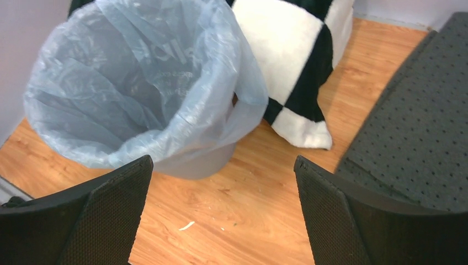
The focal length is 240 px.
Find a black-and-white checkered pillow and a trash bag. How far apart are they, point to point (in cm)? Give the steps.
Black-and-white checkered pillow: at (296, 30), depth ≈ 38.0 cm
Trash bag: at (145, 64), depth ≈ 41.4 cm
Gap in the image plane ≈ 26.0 cm
Depth gap = 41.4 − 38.0 = 3.4 cm
Distance = √(gap in the image plane² + depth gap²) = √(26.0² + 3.4²) = 26.2 cm
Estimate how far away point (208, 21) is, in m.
0.278
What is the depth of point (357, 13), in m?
0.572
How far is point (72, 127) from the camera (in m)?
0.286
